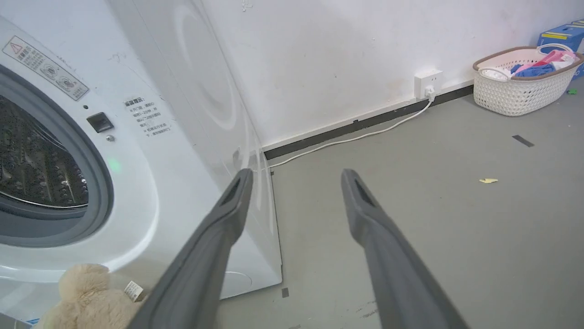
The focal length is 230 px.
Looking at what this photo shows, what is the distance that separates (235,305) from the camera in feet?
1.744

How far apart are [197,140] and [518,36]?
1.200 metres

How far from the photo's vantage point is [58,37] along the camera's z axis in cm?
19.9

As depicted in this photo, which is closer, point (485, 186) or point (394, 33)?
point (485, 186)

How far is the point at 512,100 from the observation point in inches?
27.53

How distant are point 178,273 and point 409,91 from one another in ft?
3.270

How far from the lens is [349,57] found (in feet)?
2.516

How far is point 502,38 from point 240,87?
38.99 inches

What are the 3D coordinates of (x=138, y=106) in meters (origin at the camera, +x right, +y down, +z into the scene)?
(-0.168, -0.063, 0.245)

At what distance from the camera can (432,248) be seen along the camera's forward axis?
50.5cm

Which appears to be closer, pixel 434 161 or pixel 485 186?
pixel 485 186

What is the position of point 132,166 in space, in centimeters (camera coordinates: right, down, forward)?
(-22.1, 0.6, 30.9)

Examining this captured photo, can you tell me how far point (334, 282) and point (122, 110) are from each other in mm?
518

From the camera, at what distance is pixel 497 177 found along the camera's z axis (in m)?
0.588

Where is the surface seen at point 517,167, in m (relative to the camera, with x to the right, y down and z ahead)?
(0.632, 0.014, 0.591)

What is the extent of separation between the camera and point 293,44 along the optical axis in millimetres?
725

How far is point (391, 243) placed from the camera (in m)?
0.072

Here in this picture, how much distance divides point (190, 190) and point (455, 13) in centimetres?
98.4

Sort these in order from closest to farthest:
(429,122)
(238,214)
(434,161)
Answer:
(238,214) < (434,161) < (429,122)

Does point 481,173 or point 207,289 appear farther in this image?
point 481,173

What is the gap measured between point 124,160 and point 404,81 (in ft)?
2.979

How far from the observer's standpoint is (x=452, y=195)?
589 mm

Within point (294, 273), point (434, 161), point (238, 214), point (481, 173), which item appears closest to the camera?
point (238, 214)
